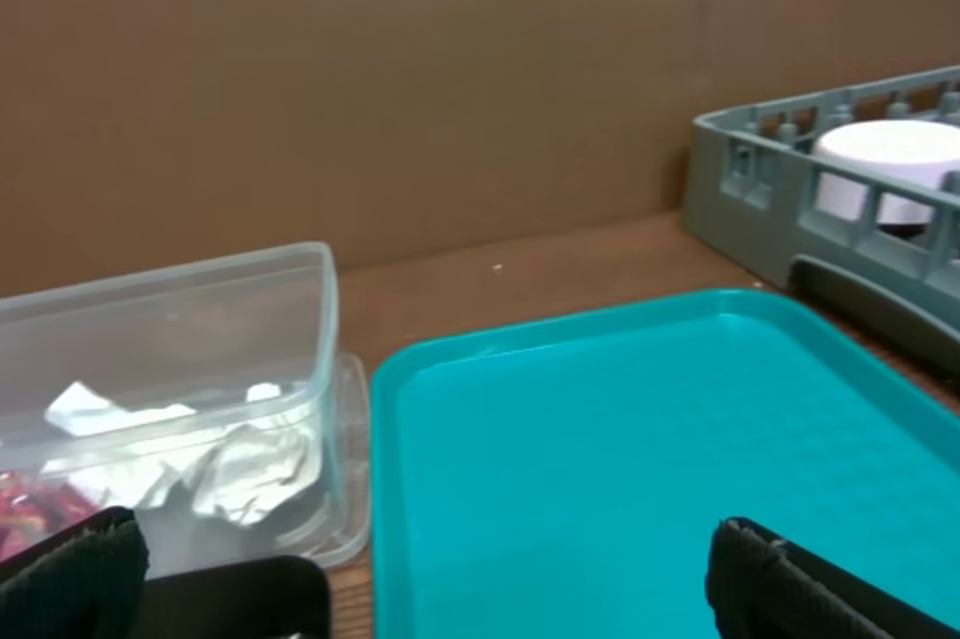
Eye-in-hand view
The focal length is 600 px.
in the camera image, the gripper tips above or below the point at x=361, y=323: Below.
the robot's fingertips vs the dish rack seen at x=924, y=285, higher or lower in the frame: Lower.
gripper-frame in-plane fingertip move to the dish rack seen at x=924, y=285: Right by 29.1 centimeters, then down by 5.6 centimeters.
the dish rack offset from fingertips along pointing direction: 25.2 centimeters.
